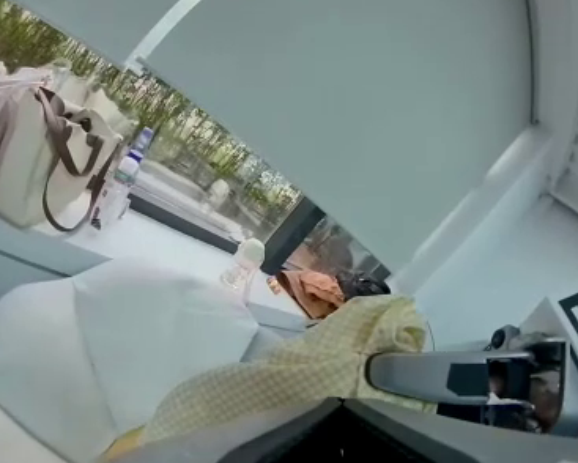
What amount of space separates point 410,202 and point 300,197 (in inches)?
24.90

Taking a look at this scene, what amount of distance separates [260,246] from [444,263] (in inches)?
53.04

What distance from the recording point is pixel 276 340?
0.684 meters

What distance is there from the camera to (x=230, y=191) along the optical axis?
50.09 inches

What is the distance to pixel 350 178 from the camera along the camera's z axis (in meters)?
1.012

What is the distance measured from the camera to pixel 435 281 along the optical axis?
1.522 metres

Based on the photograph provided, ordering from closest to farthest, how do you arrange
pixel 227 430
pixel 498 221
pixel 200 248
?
pixel 227 430 < pixel 200 248 < pixel 498 221

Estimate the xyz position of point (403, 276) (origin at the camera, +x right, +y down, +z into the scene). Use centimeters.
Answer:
(83.8, 31.2, 158.3)

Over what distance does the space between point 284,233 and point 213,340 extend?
2.079 ft

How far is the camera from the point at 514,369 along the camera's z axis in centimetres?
8.7

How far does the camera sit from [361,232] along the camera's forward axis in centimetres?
122.0

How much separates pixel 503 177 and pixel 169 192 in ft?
7.025

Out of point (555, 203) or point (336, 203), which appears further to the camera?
point (555, 203)

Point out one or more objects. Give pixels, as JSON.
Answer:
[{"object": "cloth", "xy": [284, 377]}]

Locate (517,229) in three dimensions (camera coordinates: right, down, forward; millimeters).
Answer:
(2462, -153, 1904)

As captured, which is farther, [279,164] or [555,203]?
[555,203]

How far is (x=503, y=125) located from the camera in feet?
4.036

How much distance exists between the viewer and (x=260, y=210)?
1317 mm
